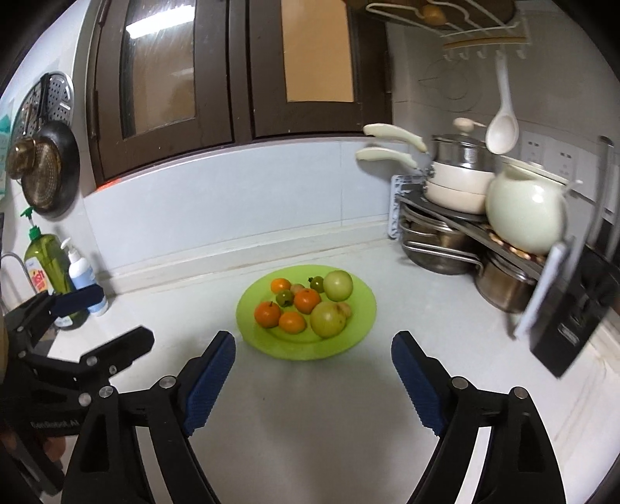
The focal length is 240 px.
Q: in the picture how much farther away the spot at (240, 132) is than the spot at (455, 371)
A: ~0.185 metres.
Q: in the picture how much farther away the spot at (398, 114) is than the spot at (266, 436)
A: ~0.286 metres.
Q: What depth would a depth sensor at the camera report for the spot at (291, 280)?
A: ~0.441 metres.
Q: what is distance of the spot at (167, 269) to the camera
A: ~0.458 metres.
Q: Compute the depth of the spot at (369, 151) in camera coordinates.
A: ~0.440 metres.
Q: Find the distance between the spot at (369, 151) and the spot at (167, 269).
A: ~0.503 metres.
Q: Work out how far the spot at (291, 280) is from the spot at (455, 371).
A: ~0.317 metres.
